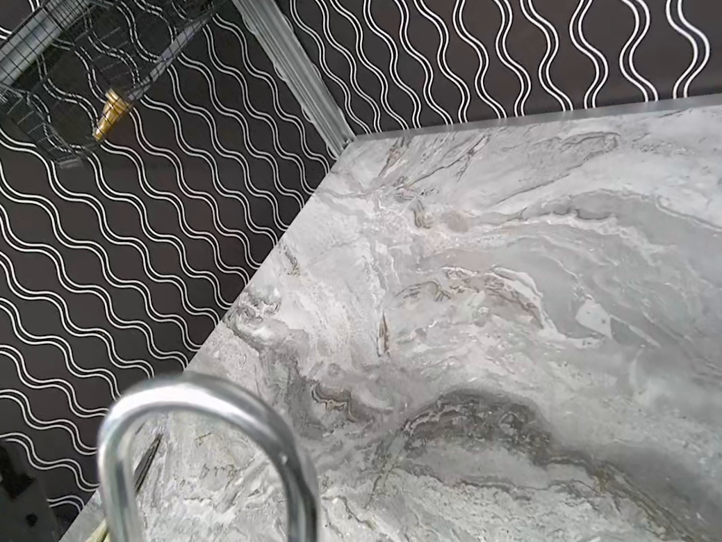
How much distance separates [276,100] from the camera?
774 mm

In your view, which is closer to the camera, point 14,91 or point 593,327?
point 593,327

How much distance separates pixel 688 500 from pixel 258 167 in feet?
2.161

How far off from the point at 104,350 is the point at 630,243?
631mm

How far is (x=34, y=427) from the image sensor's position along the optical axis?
1.850 feet

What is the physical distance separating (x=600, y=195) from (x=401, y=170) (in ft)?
0.871

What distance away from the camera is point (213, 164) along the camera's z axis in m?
0.705

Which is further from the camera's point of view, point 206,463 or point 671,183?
point 206,463

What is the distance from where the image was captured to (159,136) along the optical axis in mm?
643

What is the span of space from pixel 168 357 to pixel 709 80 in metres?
0.711

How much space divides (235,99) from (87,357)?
16.65 inches

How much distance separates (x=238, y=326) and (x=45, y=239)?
26.9cm

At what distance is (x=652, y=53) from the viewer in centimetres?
50.5

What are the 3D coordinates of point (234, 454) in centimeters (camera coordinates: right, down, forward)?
(-14.1, 18.9, 48.5)

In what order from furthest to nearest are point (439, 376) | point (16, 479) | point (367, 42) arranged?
point (367, 42) > point (439, 376) > point (16, 479)

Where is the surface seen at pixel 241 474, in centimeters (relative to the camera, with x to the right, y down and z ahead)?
(-12.7, 20.0, 46.4)

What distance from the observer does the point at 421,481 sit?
368 millimetres

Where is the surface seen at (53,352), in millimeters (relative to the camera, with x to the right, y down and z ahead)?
(-415, 102, 572)

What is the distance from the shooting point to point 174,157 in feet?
2.166

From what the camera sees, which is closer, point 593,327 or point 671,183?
point 593,327

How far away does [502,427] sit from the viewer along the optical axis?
1.199 ft

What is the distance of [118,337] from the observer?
631 mm

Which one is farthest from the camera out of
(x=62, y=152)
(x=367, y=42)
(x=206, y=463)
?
(x=367, y=42)
